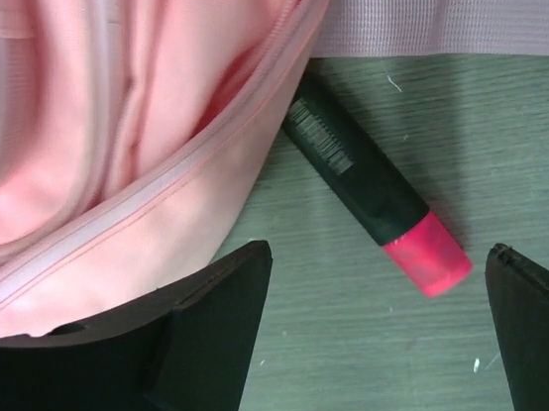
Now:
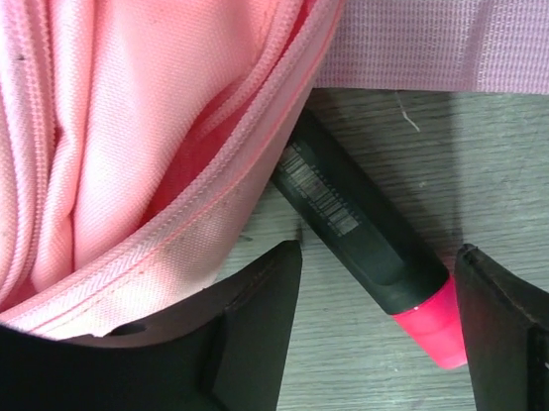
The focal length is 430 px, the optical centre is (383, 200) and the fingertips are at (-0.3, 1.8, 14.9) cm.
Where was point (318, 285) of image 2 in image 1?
[323, 228]
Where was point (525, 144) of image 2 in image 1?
[487, 101]
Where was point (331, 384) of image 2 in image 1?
[335, 323]
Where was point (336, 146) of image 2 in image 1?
[337, 104]
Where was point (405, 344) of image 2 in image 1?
[400, 283]
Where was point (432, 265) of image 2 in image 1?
[415, 202]
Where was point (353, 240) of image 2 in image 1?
[348, 177]
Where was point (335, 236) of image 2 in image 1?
[334, 174]
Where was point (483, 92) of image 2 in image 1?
[447, 55]
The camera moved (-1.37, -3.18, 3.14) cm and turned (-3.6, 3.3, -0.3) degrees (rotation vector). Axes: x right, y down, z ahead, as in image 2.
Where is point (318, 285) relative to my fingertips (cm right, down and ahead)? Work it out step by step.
Same point in image 1: (323, 228)
Lens distortion: small
Corrected for the turn = (323, 228) rotated by (3.6, -3.3, 0.3) degrees = (298, 201)
Parallax in y = 201 − 285 = -84 px
Pixels from centre = 201 − 200 = 1 px
Depth = (focal length × move down − pixels from centre × move ahead) / parallax = (430 × (-3.18) − 1 × 3.14) / (-84) = (-1367.4 − 3.14) / (-84) = -1370.54 / (-84) = 16.3 cm
Right of the camera = (x − centre x) × depth / focal length = (318 − 383) × 16.3 / 430 = -2.5 cm
Down from the camera = (y − centre y) × depth / focal length = (285 − 200) × 16.3 / 430 = 3.2 cm
From the fingertips = (right, down, depth) − fingertips = (-2.5, 3.2, 16.3) − (-0.3, 1.8, 14.9) = (-2.2, 1.4, 1.4) cm
Between the fingers? no
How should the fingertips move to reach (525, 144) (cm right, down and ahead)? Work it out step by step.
Same point in image 1: (487, 101)
Lens distortion: small
Corrected for the turn = (487, 101) rotated by (3.6, -3.3, 0.3) degrees = (463, 74)
Parallax in y = 74 − 144 = -70 px
Pixels from centre = 74 − 200 = -126 px
Depth = (focal length × move down − pixels from centre × move ahead) / parallax = (430 × (-3.18) − (-126) × 3.14) / (-70) = (-1367.4 − (-395.64)) / (-70) = -971.76 / (-70) = 13.9 cm
Right of the camera = (x − centre x) × depth / focal length = (525 − 383) × 13.9 / 430 = 4.6 cm
Down from the camera = (y − centre y) × depth / focal length = (144 − 200) × 13.9 / 430 = -1.8 cm
From the fingertips = (right, down, depth) − fingertips = (4.6, -1.8, 13.9) − (-0.3, 1.8, 14.9) = (4.9, -3.6, -1.0) cm
Between the fingers? no
